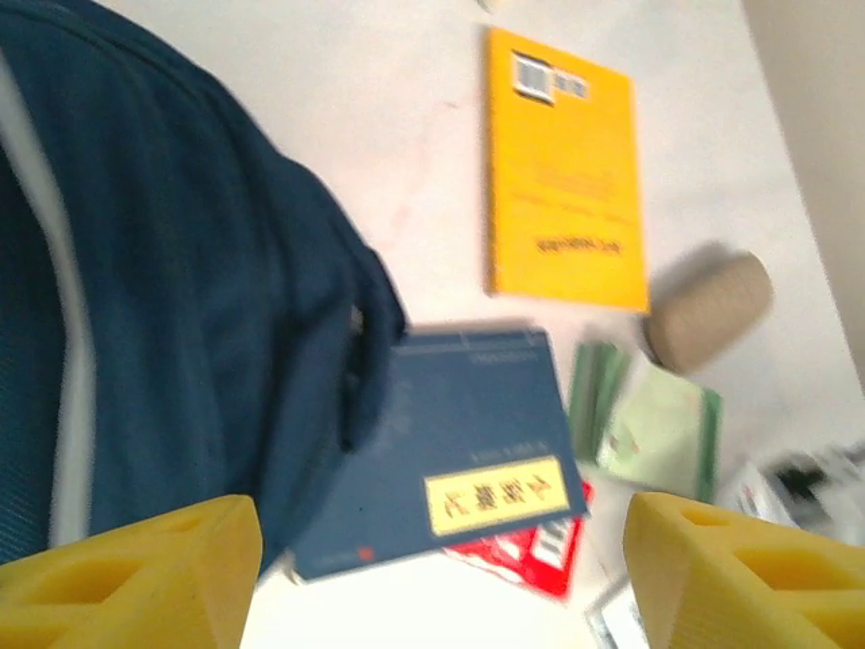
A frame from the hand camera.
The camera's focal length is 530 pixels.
Which sideways direction, as seen in the image, moves the gripper away from the blue book seen at 466,460?
=> Left
relative to the yellow book seen at 565,233, is the blue book seen at 466,460 down or up in the photo
=> Down
Does the red packet lie to the left of the claw here? Write 1 for yes and 0 for no.
=> 0
In this view, is the yellow book seen at 565,233 located to the right of the fingertips? Write 1 for yes and 0 for no.
=> 1
Tell me whether the yellow book seen at 565,233 needs to go down or up in the image to reach the red packet.
=> Down
Moving the gripper 0.4 m ahead, are its fingertips left short of the blue book seen at 466,460? Write 1 for yes and 0 for no.
=> 0
